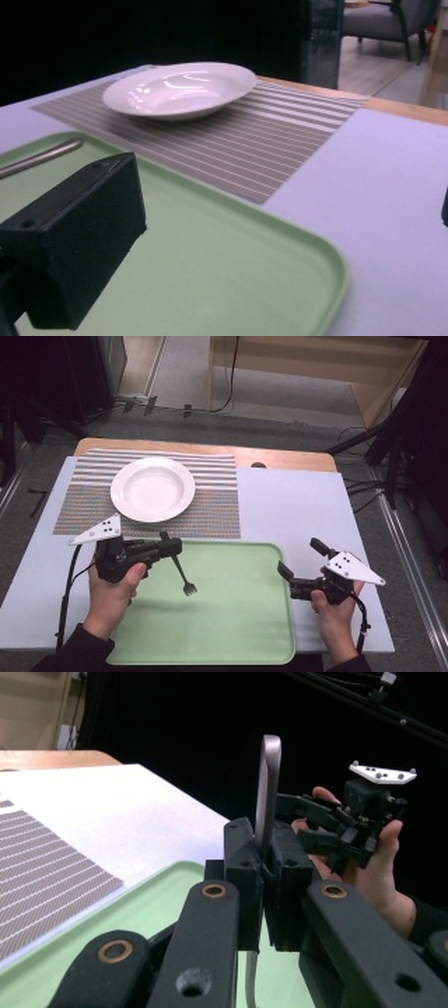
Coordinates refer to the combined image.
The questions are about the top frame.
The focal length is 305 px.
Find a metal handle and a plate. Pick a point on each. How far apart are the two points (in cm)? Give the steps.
Metal handle: pixel (30, 163), depth: about 32.3 cm
Plate: pixel (180, 87), depth: about 49.0 cm
Gap across the image: about 16.8 cm
Depth gap = 49.0 - 32.3 = 16.7 cm
Distance = sqrt(gap across the image^2 + depth gap^2) = sqrt(16.8^2 + 16.7^2) = 23.7 cm
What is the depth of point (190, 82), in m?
0.49
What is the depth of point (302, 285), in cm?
19.5
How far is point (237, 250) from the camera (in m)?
0.22
